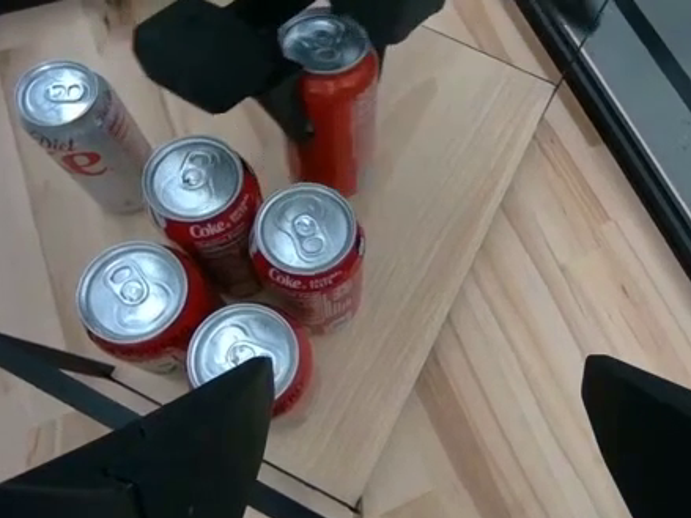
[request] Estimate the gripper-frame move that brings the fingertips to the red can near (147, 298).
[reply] Move 133mm left, 41mm down and 145mm forward.
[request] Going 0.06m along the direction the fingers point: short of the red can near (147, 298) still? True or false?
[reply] true
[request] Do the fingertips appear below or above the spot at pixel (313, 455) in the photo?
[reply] In the photo, the fingertips are above the spot at pixel (313, 455).
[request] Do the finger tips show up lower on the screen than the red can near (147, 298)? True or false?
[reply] True.
